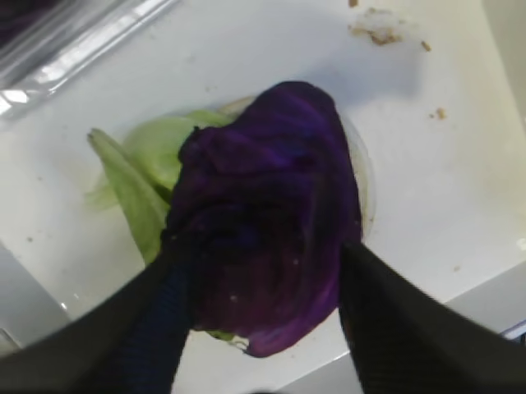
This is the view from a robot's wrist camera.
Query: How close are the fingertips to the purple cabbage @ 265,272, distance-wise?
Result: around 0.4 centimetres
